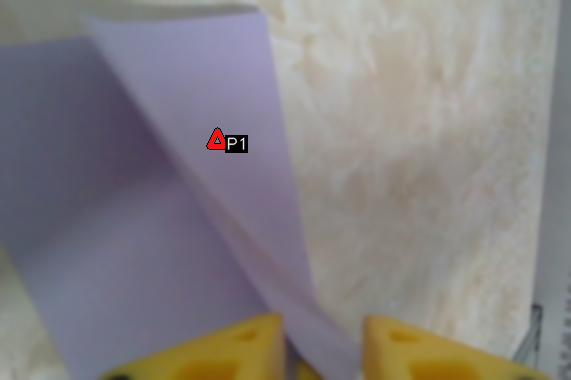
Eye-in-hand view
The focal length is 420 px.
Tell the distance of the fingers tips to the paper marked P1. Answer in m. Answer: 0.079
